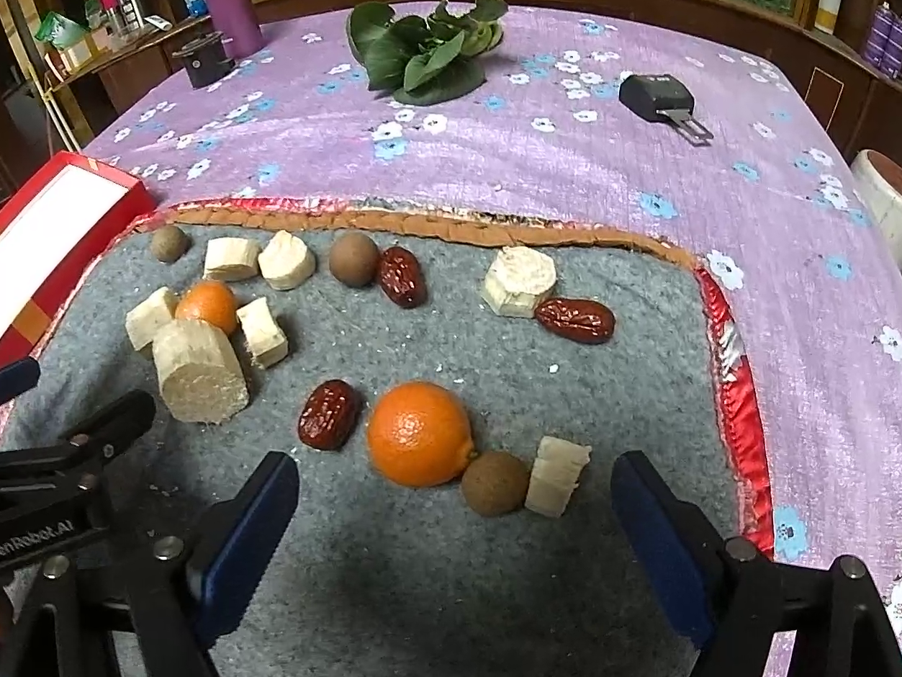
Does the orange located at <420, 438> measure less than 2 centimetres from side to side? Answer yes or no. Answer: no
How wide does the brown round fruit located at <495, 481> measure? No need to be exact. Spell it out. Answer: two centimetres
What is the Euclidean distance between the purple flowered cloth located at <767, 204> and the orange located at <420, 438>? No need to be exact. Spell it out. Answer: twenty-six centimetres
